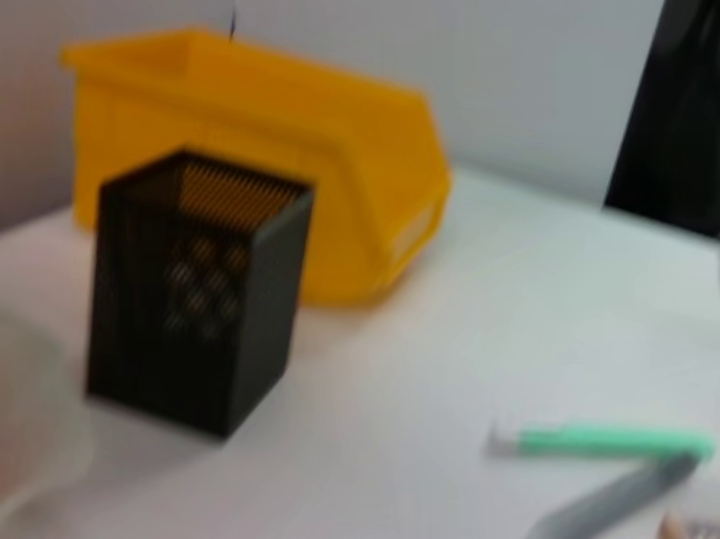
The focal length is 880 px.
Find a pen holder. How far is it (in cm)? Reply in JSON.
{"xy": [200, 235], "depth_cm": 40.2}
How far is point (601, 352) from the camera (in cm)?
62.3
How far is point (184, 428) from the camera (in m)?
0.433
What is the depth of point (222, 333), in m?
0.411
